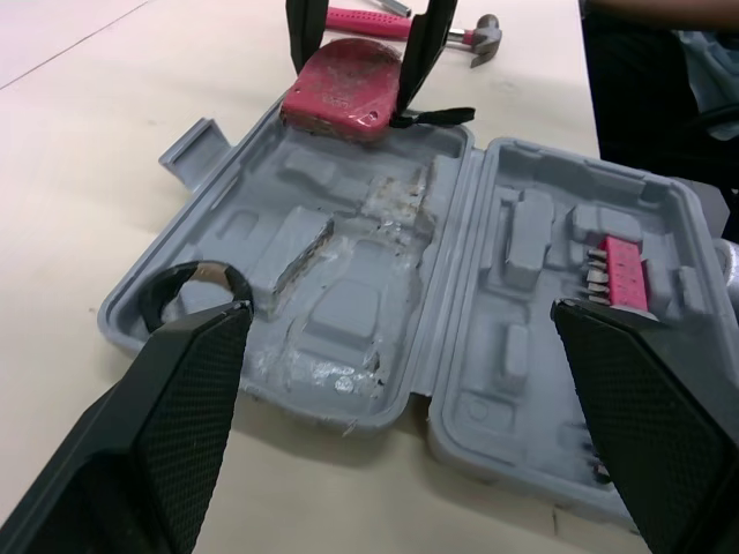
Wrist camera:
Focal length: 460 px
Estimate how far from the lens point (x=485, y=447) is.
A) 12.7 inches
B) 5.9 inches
B
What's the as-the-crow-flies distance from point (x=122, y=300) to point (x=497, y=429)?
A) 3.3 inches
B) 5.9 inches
B
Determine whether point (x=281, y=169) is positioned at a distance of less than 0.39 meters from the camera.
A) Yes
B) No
A
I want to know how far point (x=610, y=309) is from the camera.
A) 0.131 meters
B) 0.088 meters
B
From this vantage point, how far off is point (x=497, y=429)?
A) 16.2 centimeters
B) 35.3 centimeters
A
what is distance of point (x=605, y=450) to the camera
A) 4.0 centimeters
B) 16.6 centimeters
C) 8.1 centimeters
C
